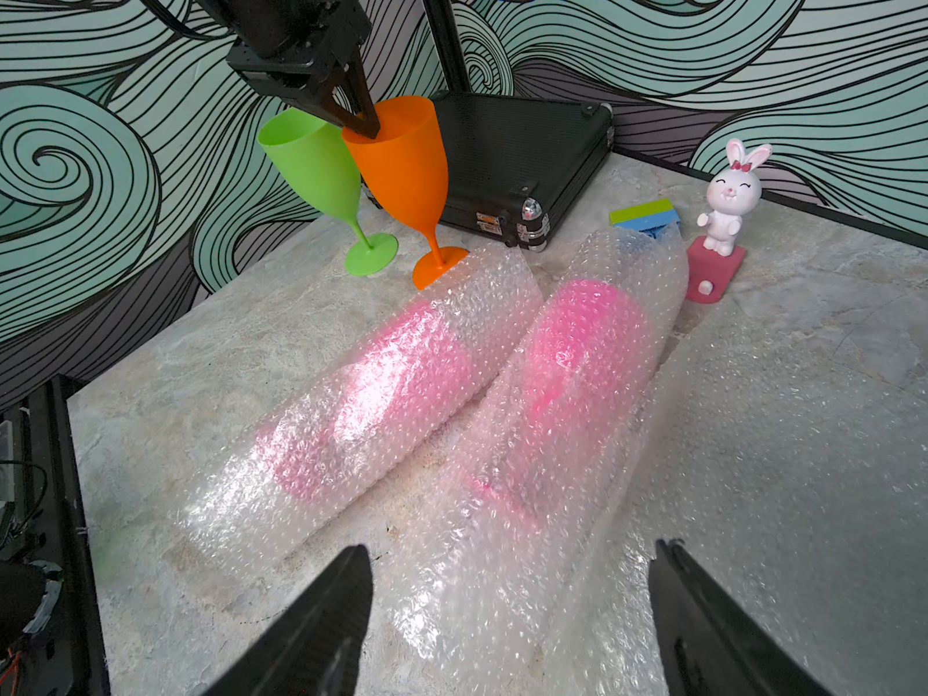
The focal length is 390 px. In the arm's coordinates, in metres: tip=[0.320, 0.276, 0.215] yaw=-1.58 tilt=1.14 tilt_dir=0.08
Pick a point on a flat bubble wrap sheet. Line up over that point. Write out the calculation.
Flat bubble wrap sheet: at (840, 482)
Spot straight below the gripper: (557, 634)
Gap right in the picture ~ 0.199 m
Gap up in the picture ~ 0.079 m
Picture right, in the arm's axes = (cos(yaw), sin(yaw)) = (cos(-1.58), sin(-1.58)) = (-0.009, -1.000)
Picture up, in the arm's axes = (-sin(yaw), cos(yaw)) = (1.000, -0.009)
Move = gap right * picture right + gap up * picture up = 0.199 * (-0.009, -1.000) + 0.079 * (1.000, -0.009) = (0.077, -0.200) m
Target = tip + move = (0.320, 0.276) + (0.077, -0.200) = (0.397, 0.076) m
Length of the move = sqrt(0.077**2 + (-0.200)**2) = 0.214 m
Lined up before the move (within 0.02 m)? 0.214 >= 0.02, so no
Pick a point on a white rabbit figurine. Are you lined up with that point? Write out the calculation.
White rabbit figurine: at (728, 199)
Spot straight below the gripper: (557, 634)
Gap right in the picture ~ 0.179 m
Gap up in the picture ~ 0.290 m
Picture right, in the arm's axes = (cos(yaw), sin(yaw)) = (cos(-1.58), sin(-1.58)) = (-0.009, -1.000)
Picture up, in the arm's axes = (-sin(yaw), cos(yaw)) = (1.000, -0.009)
Move = gap right * picture right + gap up * picture up = 0.179 * (-0.009, -1.000) + 0.290 * (1.000, -0.009) = (0.288, -0.182) m
Target = tip + move = (0.320, 0.276) + (0.288, -0.182) = (0.608, 0.094) m
Length of the move = sqrt(0.288**2 + (-0.182)**2) = 0.341 m
Lined up (within 0.02 m)? 0.341 >= 0.02, so no
